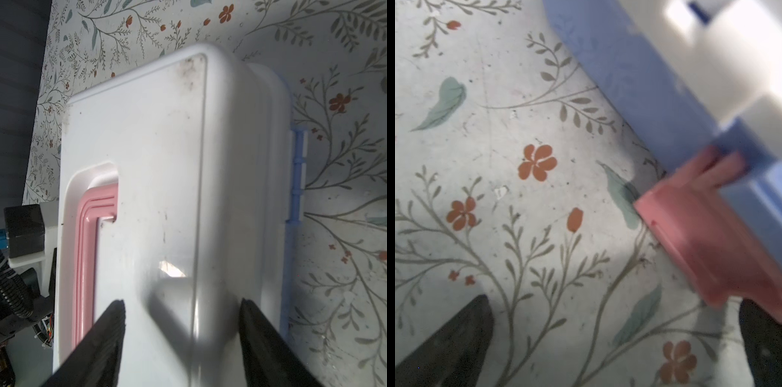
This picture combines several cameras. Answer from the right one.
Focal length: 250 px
Q1. The pink latch at (702, 244): left or right of the hand?
A1. right

